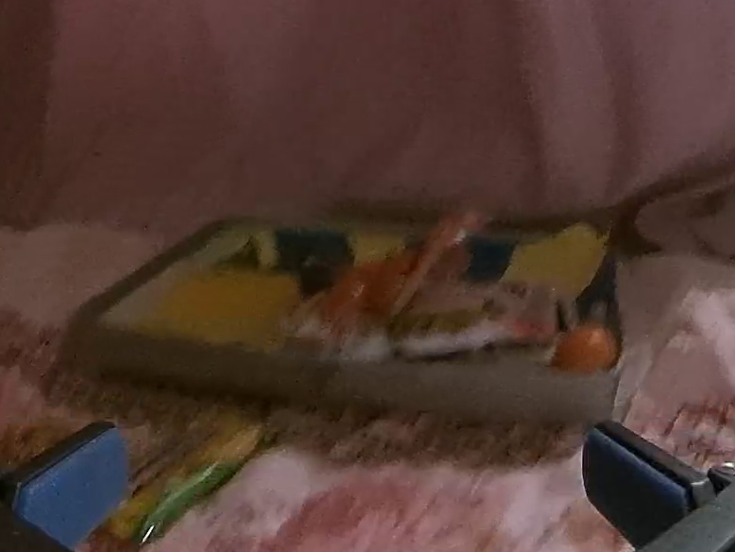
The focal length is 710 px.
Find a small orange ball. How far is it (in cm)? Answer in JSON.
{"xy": [585, 350], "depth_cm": 35.8}
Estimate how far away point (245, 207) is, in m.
0.770
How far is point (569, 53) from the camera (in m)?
0.559
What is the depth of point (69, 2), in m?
0.719
